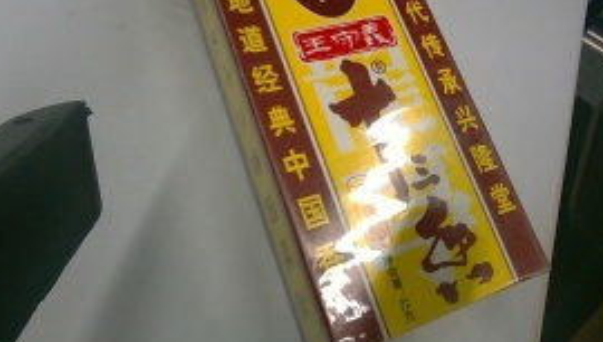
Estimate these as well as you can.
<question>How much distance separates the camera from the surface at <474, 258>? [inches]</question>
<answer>Around 4.4 inches</answer>
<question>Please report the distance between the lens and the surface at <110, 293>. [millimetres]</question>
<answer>Around 112 millimetres</answer>
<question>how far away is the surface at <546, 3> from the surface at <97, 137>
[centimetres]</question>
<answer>Around 16.7 centimetres</answer>
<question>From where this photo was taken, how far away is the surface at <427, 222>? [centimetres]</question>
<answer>Around 11.2 centimetres</answer>
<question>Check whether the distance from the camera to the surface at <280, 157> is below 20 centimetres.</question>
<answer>Yep</answer>
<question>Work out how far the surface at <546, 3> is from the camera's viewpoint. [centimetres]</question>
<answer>Around 18.2 centimetres</answer>
